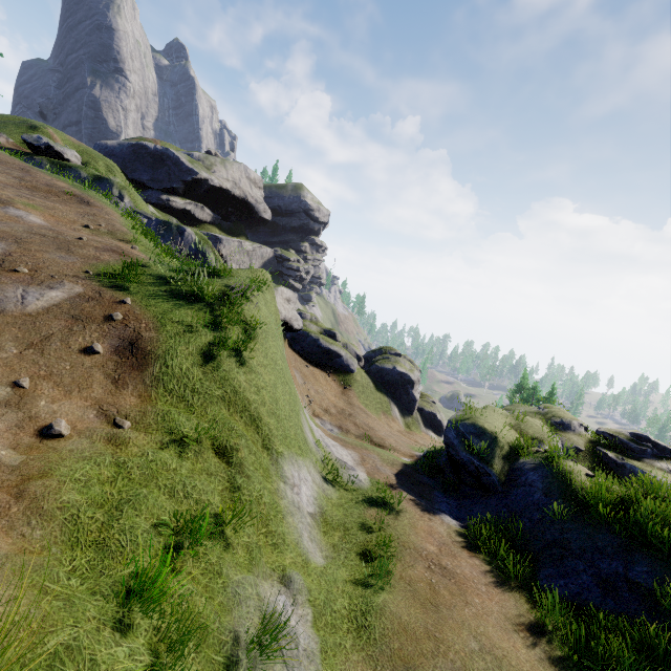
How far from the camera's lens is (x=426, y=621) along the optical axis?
22.9ft

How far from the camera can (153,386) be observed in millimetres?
6922

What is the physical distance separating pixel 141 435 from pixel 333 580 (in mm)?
5223

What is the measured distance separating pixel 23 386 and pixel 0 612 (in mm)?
3708

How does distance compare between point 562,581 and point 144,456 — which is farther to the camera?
point 562,581

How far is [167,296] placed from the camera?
941 cm

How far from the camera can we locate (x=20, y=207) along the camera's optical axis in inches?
508

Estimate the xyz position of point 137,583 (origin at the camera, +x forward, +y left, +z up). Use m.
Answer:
(3.86, 2.27, -2.85)

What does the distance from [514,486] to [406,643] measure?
26.1ft

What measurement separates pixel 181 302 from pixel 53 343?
3.28 m

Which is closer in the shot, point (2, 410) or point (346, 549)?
point (2, 410)

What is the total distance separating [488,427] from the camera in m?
14.3

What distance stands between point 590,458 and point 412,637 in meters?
17.4

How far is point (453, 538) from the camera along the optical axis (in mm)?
10578

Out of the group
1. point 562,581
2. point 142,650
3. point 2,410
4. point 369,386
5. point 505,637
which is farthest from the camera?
point 369,386

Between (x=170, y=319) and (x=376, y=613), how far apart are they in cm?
798

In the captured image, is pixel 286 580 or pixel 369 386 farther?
pixel 369 386

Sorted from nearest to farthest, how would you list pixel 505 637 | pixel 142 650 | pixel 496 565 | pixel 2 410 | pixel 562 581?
pixel 142 650 < pixel 2 410 < pixel 505 637 < pixel 562 581 < pixel 496 565

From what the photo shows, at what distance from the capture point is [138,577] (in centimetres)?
386

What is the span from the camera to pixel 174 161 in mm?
48062

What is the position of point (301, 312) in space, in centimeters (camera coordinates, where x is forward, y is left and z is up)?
(2998, 305, 201)

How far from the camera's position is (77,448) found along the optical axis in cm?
492

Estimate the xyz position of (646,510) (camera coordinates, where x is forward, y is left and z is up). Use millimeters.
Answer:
(8961, -8303, -4662)
